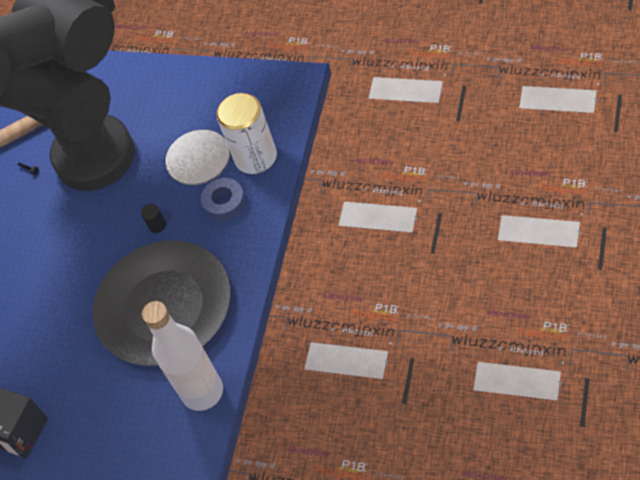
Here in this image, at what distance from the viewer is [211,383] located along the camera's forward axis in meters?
1.659

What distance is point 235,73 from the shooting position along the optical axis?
199.7 cm

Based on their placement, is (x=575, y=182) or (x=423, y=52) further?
(x=423, y=52)

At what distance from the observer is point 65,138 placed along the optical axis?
1.849 m

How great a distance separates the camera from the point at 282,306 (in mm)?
2748

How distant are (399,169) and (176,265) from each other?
115.5cm

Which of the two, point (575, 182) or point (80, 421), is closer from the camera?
point (80, 421)

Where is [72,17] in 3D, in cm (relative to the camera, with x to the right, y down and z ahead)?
(-33.7, -30.3, 169.1)

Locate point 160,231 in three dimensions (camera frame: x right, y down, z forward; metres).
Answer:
(-0.239, -0.013, 1.859)

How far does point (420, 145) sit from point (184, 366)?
143.7 cm

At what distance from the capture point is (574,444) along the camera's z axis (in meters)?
2.468

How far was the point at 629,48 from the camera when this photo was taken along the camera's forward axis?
294.9 cm

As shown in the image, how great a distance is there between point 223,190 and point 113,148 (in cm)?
19.1

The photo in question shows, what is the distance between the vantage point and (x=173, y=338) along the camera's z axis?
1.552 m

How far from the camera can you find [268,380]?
265.9 cm

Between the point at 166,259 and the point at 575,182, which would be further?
the point at 575,182

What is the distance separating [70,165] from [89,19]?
0.284 meters

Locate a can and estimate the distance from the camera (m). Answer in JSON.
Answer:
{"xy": [246, 133], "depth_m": 1.796}
